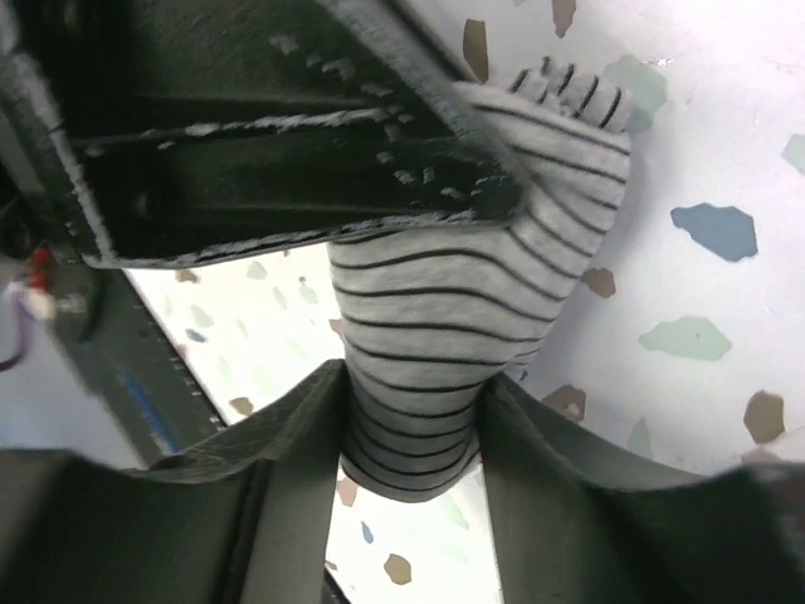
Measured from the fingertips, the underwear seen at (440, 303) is 5 centimetres away.
